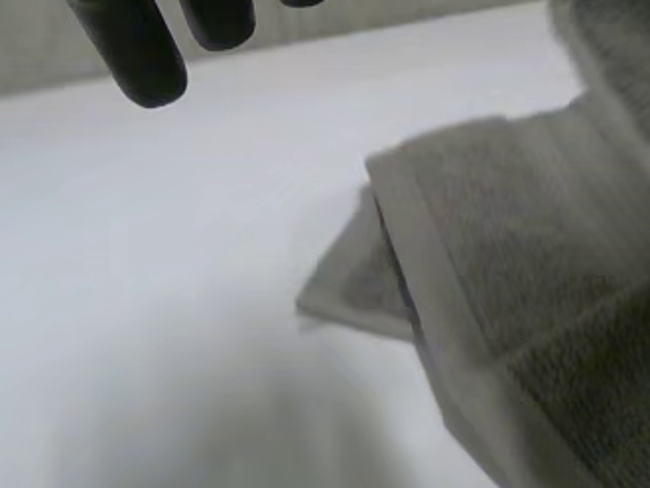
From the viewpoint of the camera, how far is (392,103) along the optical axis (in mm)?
595

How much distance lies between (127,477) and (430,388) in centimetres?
14.4

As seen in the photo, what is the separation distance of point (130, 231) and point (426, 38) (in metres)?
0.34

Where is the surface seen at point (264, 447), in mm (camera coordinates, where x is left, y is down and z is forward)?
(27, 94, 363)

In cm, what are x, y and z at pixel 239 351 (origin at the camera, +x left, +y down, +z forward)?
(4.3, 5.6, 41.0)

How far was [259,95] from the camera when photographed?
0.62m

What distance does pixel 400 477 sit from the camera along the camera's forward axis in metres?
0.34

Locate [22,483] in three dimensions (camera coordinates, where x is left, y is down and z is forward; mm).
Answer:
(131, 105, 362)

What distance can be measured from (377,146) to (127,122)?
7.68 inches

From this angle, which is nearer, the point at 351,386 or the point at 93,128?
the point at 351,386

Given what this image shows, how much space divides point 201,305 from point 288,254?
60 mm

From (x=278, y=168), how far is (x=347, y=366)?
18.4cm

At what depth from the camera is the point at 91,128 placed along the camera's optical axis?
0.61m

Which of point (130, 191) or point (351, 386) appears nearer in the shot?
point (351, 386)

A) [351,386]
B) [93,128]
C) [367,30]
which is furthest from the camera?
[367,30]

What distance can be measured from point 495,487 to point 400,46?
17.53 inches

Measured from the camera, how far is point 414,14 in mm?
730

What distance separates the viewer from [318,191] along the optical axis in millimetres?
507

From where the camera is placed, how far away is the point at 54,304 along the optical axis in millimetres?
452

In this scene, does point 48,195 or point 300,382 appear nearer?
point 300,382

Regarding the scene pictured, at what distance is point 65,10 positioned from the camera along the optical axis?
2.162ft

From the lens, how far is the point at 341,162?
1.750 ft

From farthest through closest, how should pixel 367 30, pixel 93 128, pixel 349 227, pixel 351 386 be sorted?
pixel 367 30 → pixel 93 128 → pixel 349 227 → pixel 351 386
